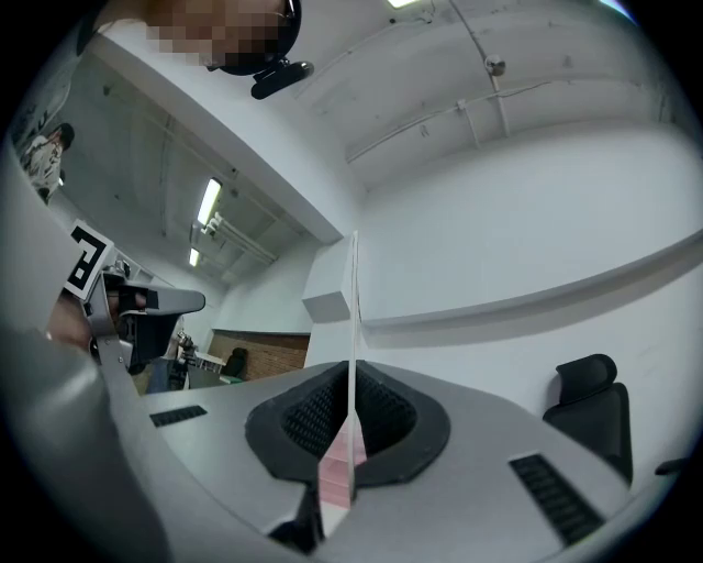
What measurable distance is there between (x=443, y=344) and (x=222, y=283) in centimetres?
681.3

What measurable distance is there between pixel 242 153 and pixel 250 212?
2.199m

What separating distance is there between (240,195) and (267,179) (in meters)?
1.663

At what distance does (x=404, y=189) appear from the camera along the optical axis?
1.495 m

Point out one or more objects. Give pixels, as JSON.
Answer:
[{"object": "notebook", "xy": [355, 320]}]

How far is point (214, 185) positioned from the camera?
1.713 m

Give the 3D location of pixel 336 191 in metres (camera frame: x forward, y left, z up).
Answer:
(1.405, 0.152, 0.807)

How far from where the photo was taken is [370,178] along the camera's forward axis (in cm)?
181.8

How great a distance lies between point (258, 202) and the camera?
2191 millimetres

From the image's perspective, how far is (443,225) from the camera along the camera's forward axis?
1.002 metres

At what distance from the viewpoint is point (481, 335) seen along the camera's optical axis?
2.289 ft

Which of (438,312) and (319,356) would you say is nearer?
(438,312)

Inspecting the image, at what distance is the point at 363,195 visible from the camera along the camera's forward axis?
1855 millimetres

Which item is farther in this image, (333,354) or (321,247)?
(321,247)

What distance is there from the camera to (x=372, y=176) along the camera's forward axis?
178.7 cm

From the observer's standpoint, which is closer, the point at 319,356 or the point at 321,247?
the point at 319,356

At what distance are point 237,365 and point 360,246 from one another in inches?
94.84

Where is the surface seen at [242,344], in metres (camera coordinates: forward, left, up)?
(2.507, 1.972, -1.149)
